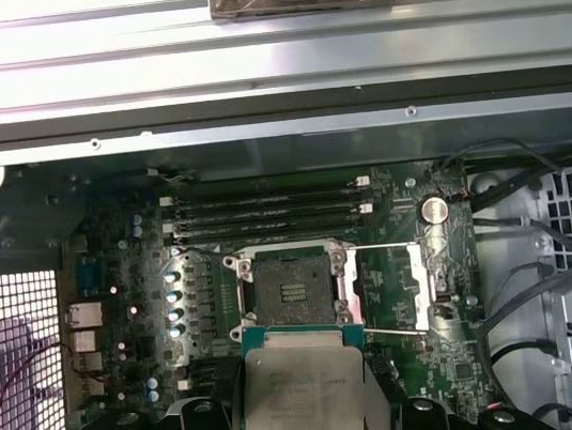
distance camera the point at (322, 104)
183 millimeters.
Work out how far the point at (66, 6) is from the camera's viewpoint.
363 millimeters.
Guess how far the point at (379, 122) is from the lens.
184 millimeters.
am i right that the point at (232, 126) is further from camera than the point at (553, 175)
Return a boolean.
False
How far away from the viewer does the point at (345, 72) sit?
356 millimeters.
